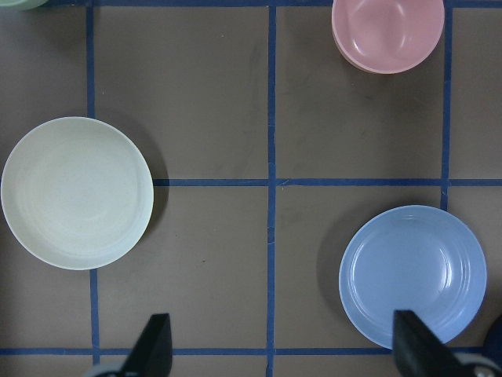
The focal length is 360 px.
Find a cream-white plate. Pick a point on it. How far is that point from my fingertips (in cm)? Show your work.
Where the fingertips would meet: pixel (279, 320), depth ~ 16.0 cm
Cream-white plate: pixel (77, 192), depth ~ 49.4 cm
Forward = object depth - fingertip depth = 49.4 - 16.0 = 33.4 cm
Right of the fingertips ~ -24.9 cm
Down from the fingertips ~ -5.2 cm
Distance = sqrt(forward**2 + right**2 + down**2) = sqrt(33.4**2 + (-24.9)**2 + (-5.2)**2) = 42.0 cm
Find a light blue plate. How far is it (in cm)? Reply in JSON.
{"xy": [413, 276], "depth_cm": 51.0}
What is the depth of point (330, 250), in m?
0.509
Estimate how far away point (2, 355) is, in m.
0.513
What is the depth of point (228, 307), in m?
0.512
